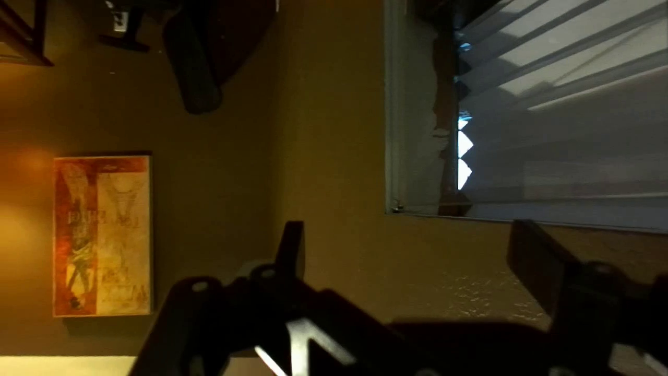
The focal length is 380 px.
Operator: Is the spot at pixel [125, 21] farther from the camera than the spot at pixel [461, 279], or is it the other way around?
Robot: the spot at pixel [125, 21]
Operator: Can you see whether the spot at pixel [91, 129] or the spot at pixel [641, 53] is farther from the camera?
Robot: the spot at pixel [91, 129]
Operator: Identify whichever of the spot at pixel [264, 199] and the spot at pixel [618, 16] lies farther from the camera.
Robot: the spot at pixel [264, 199]
